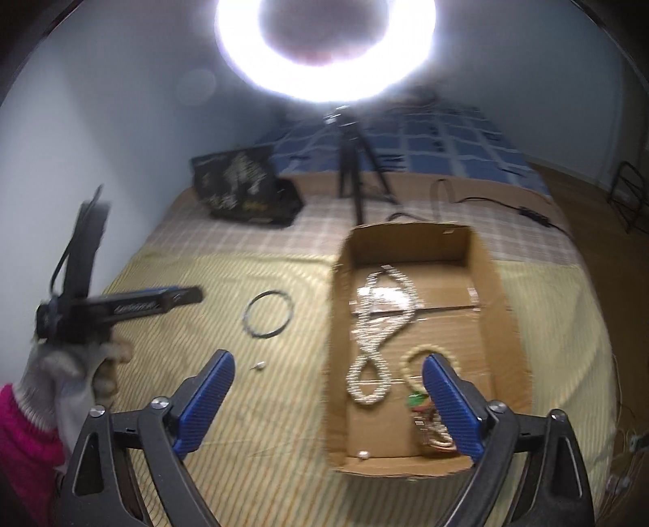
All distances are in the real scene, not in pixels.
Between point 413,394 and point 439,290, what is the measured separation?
133 millimetres

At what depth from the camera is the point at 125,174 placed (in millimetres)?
423

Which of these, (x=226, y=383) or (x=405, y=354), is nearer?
(x=226, y=383)

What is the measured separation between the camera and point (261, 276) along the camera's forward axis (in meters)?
0.363

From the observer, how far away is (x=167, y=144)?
51.9 cm

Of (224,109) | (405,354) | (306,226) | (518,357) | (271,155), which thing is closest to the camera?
(518,357)

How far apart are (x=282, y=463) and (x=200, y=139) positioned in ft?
2.805

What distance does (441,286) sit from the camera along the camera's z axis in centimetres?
29.0

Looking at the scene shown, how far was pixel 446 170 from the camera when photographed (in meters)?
0.506

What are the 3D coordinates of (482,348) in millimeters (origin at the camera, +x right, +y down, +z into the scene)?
(172, 74, 232)

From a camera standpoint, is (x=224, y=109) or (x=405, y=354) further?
(x=224, y=109)

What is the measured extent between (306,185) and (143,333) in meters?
0.439

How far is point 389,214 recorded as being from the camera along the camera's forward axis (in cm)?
40.9

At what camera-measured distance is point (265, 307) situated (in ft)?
1.076

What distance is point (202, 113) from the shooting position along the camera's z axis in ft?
1.960

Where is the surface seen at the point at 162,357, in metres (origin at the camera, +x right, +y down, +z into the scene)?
(-0.246, 0.113, 0.302)

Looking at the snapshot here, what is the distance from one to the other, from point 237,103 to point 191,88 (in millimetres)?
244

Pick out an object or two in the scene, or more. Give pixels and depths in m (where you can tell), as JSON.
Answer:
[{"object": "box", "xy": [505, 308], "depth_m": 0.202}, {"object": "small earring", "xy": [259, 366], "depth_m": 0.273}, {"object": "pearl necklace", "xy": [379, 328]}, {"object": "small pearl", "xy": [363, 455], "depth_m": 0.188}, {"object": "bead bracelet", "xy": [413, 358]}, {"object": "red-green trinket", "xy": [420, 403], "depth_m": 0.206}]
